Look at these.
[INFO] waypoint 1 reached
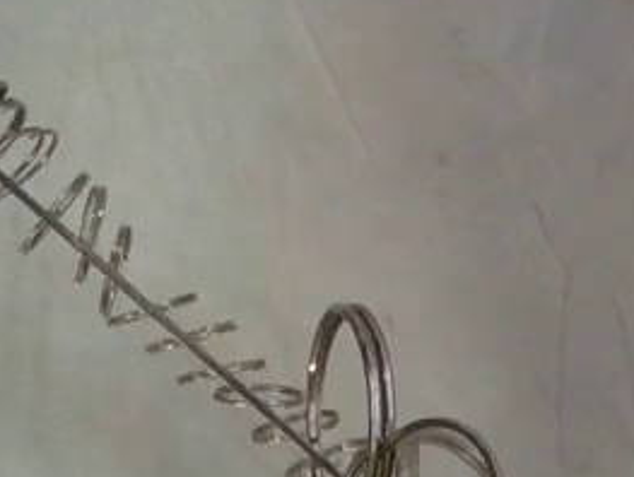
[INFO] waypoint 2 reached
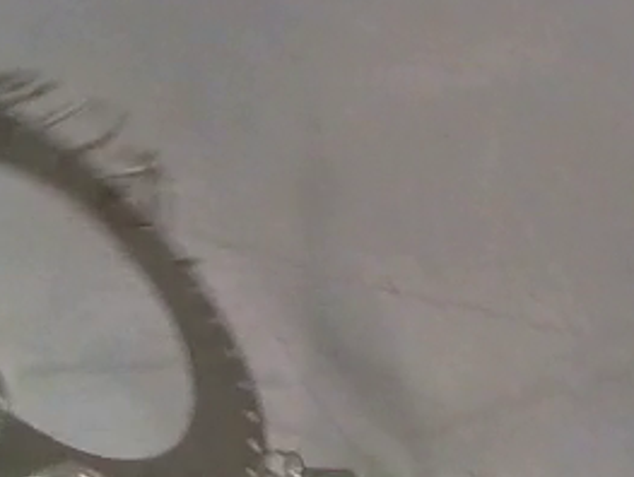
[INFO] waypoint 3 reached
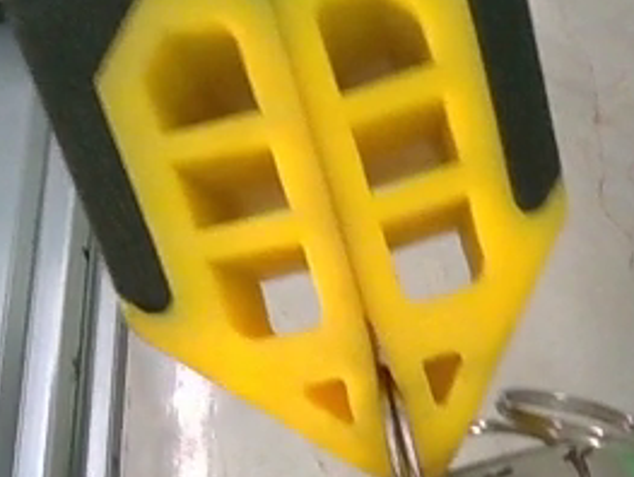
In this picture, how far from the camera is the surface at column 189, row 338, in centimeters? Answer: Approximately 10.8 cm.
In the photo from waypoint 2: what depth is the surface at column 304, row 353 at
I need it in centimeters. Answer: Approximately 30.5 cm.
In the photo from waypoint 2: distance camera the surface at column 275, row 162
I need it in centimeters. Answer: Approximately 33.8 cm.
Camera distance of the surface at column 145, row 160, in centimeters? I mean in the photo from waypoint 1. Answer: Approximately 29.6 cm.
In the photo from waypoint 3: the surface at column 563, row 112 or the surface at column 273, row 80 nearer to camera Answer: The surface at column 273, row 80.
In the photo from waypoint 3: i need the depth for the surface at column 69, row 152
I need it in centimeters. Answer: Approximately 10.4 cm.
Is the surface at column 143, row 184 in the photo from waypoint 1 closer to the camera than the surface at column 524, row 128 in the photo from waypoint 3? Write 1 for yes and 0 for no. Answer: 0
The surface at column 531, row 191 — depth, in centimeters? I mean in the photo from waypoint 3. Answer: Approximately 10.4 cm.
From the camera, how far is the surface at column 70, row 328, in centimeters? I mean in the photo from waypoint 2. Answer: Approximately 34.6 cm.
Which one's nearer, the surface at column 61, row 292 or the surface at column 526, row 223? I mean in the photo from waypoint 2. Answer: The surface at column 526, row 223.
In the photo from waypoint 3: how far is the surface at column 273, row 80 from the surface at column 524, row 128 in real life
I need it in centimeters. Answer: Approximately 2.8 cm.
